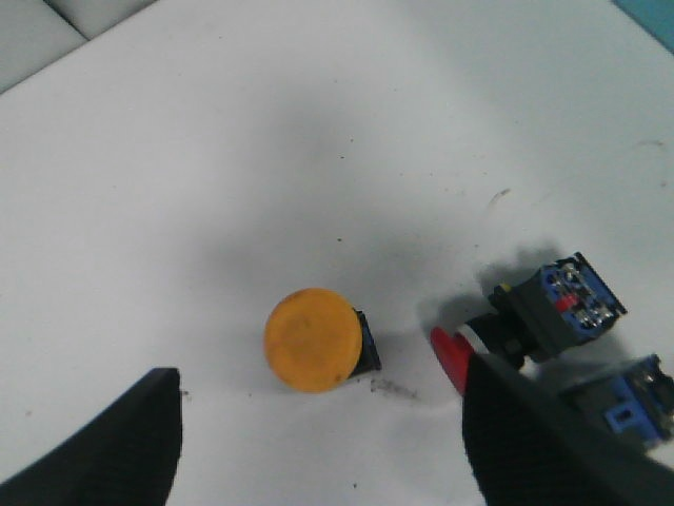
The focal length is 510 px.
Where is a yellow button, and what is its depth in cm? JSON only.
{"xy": [312, 331], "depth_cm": 18.7}
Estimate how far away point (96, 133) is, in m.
0.31
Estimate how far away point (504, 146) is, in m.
0.27
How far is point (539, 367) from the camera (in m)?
0.24
